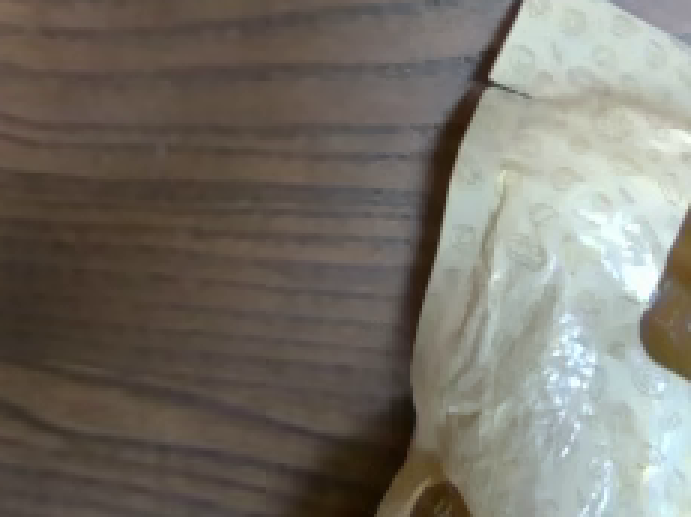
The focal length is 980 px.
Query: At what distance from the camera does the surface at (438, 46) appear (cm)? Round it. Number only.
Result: 20
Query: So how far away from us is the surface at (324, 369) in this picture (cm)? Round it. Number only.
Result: 21
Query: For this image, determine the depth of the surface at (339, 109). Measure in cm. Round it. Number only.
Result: 20
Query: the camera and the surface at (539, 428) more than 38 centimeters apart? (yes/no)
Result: no
